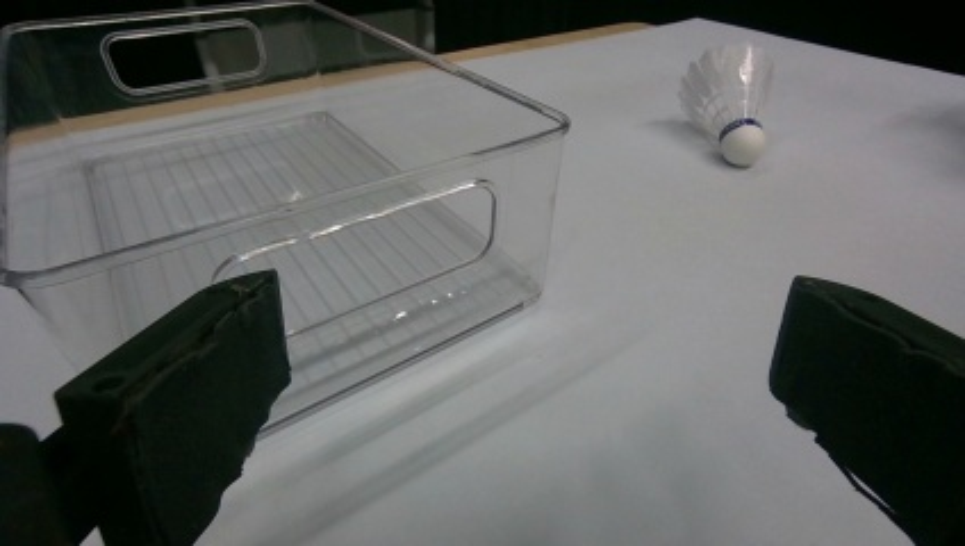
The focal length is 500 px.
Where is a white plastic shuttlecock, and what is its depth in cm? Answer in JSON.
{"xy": [724, 85], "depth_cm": 32.5}
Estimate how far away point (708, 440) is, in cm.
16.4
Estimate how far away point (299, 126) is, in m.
0.345
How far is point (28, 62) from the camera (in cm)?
26.2
